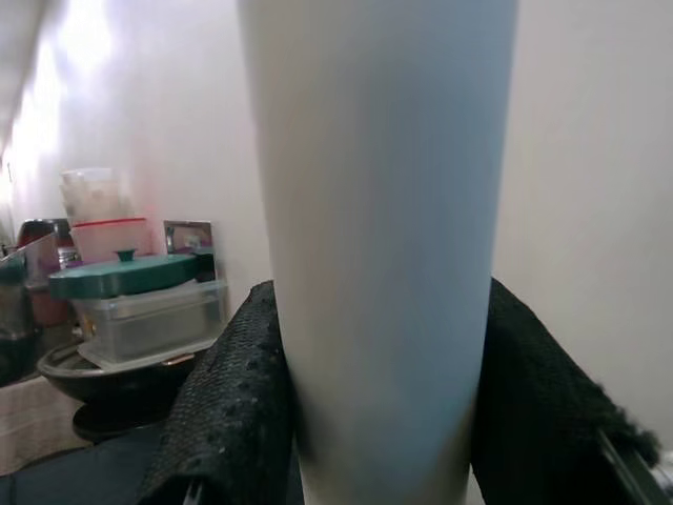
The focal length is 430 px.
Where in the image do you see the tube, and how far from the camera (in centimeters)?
(378, 241), 5.5 centimeters

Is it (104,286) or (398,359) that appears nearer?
(398,359)

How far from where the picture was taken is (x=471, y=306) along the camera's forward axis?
0.061 m

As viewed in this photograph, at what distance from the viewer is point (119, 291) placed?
0.882 m

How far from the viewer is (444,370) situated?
62 millimetres

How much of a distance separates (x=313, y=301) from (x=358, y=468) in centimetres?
2.9

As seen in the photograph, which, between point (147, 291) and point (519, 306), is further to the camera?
point (147, 291)

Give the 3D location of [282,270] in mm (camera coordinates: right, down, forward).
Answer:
(-9, 3, 61)

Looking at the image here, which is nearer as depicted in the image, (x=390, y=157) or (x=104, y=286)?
(x=390, y=157)

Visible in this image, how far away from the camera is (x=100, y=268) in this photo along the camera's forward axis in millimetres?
933

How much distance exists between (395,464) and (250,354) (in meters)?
0.028

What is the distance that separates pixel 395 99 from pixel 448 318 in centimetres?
3.0

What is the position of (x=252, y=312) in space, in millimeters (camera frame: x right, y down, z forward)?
(-15, 11, 74)

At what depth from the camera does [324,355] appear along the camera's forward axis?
61mm

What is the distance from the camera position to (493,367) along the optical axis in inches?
2.65

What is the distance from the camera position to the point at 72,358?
953 millimetres

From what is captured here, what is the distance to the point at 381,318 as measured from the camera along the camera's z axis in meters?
0.057

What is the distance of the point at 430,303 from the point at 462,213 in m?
0.013
